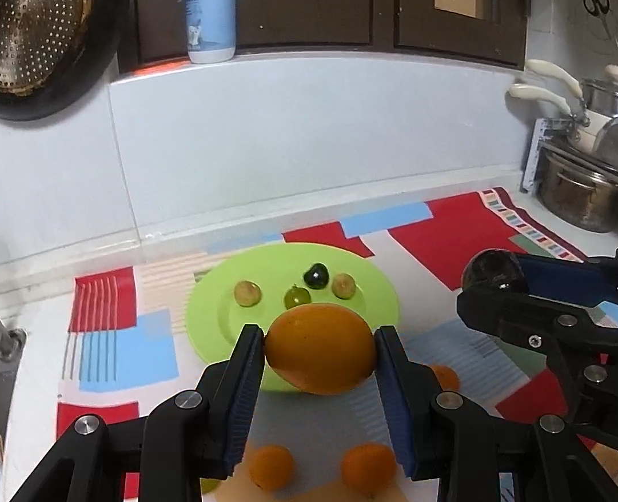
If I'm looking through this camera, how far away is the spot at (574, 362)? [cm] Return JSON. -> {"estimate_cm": 7.7}
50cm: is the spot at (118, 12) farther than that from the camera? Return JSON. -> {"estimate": false}
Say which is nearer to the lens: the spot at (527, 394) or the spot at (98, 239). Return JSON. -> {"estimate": "spot at (527, 394)"}
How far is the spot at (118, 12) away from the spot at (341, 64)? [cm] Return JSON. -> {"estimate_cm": 28.2}
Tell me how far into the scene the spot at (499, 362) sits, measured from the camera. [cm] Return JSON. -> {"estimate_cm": 30.1}
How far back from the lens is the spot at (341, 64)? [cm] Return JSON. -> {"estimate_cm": 40.6}
